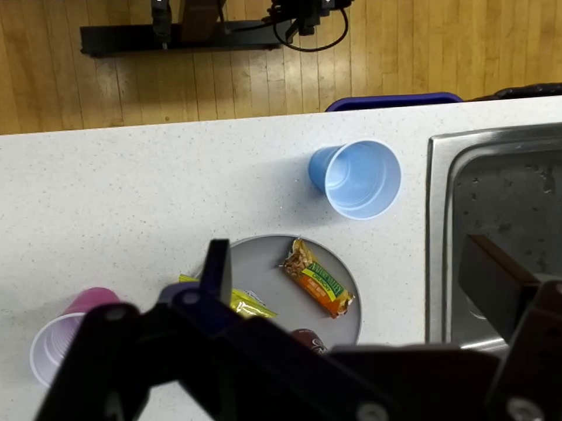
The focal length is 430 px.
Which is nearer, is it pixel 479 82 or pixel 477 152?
pixel 477 152

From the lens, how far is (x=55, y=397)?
0.257 feet

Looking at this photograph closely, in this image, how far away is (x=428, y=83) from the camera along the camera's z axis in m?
1.537

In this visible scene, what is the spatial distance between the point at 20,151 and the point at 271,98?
1.005m

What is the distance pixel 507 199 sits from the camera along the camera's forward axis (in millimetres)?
809

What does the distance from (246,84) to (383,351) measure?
1.362 metres

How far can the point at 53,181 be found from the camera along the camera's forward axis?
0.501m

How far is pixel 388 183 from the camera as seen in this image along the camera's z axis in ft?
1.659

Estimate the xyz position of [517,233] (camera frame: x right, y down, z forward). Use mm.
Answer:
(447, 42, 826)

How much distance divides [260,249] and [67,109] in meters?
0.983

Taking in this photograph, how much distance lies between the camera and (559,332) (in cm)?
9.1

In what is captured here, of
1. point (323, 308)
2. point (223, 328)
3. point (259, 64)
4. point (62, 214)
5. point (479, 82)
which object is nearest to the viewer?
point (223, 328)

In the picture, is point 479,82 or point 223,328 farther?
point 479,82

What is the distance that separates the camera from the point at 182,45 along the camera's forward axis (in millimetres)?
1245

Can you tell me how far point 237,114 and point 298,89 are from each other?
0.220 metres

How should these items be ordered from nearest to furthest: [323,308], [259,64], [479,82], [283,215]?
1. [283,215]
2. [323,308]
3. [259,64]
4. [479,82]

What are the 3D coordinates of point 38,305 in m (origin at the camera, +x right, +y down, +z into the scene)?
(-0.303, 0.119, 0.524)

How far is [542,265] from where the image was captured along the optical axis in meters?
0.842

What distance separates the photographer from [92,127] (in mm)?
1286

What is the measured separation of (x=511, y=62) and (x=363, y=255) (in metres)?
1.369

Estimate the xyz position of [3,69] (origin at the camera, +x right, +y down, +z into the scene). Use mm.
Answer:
(-798, -404, 1193)

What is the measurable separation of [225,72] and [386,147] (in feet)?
3.269

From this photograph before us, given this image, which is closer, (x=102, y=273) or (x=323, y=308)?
(x=102, y=273)
